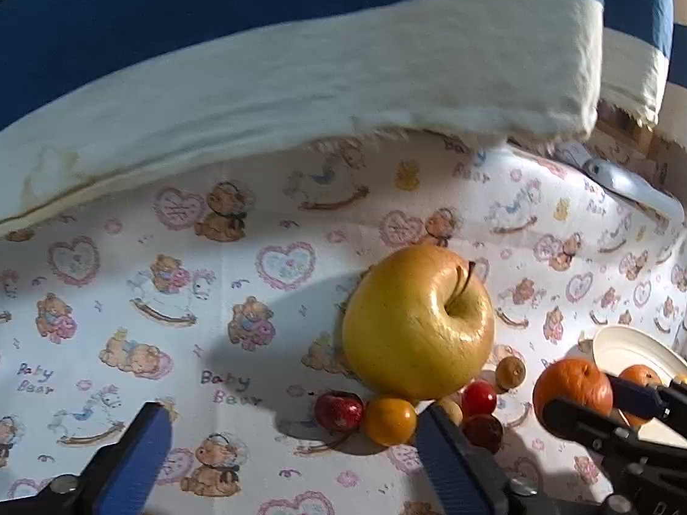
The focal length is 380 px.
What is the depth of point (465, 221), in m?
0.219
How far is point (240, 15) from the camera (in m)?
0.097
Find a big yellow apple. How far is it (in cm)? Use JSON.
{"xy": [419, 314], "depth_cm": 17.7}
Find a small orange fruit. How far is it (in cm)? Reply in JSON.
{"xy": [389, 422], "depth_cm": 18.1}
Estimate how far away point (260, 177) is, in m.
0.191
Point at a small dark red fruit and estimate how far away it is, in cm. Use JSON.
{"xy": [338, 411], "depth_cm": 18.8}
